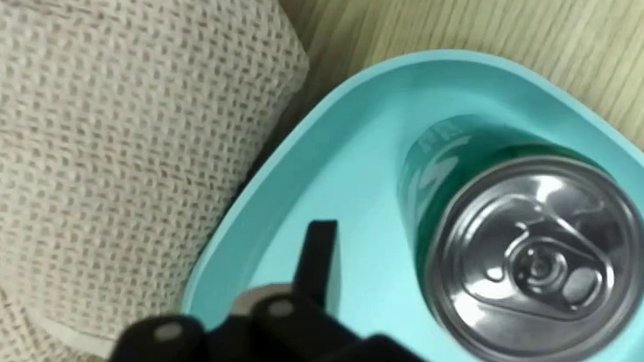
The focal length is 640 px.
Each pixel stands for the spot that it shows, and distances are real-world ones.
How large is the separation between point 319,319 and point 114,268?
12.8cm

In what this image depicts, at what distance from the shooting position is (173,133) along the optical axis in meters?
0.209

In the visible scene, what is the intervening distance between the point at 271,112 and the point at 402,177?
2.17 inches

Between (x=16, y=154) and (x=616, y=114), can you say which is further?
(x=616, y=114)

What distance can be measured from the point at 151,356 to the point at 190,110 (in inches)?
4.60

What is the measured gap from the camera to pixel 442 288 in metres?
0.150

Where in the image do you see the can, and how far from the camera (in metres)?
(539, 264), 0.147 metres

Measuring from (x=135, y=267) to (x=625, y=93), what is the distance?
0.192 metres

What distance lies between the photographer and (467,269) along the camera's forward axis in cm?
14.9

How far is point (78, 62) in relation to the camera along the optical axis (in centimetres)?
19.6

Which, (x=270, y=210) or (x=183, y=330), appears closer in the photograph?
(x=183, y=330)

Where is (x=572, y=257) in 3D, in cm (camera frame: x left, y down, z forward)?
(-5.9, 1.8, 14.6)

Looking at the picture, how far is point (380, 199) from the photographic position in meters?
0.254

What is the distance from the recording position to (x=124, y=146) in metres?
0.206

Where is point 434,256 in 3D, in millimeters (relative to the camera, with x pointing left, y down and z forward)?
(-26, 18, 148)

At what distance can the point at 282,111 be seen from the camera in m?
0.232

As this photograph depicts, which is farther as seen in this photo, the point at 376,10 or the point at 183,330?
the point at 376,10

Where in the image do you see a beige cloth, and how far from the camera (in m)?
[87, 99], 0.199 m

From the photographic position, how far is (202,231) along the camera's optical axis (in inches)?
9.02
